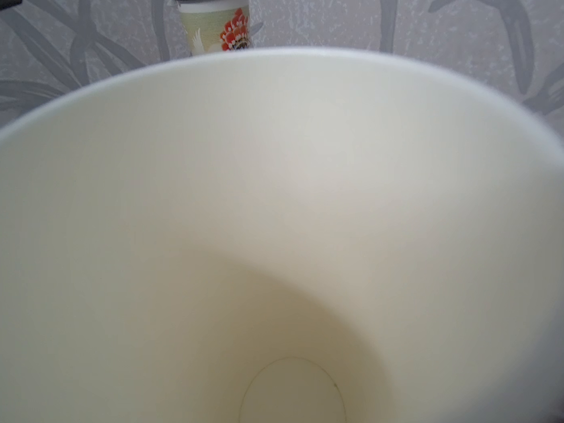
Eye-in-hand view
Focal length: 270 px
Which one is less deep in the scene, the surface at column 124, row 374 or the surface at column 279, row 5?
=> the surface at column 124, row 374
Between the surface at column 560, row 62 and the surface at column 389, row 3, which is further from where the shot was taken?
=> the surface at column 389, row 3
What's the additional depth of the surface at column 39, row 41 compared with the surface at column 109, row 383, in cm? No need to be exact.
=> approx. 39 centimeters
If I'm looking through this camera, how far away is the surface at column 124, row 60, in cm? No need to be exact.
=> approx. 55 centimeters
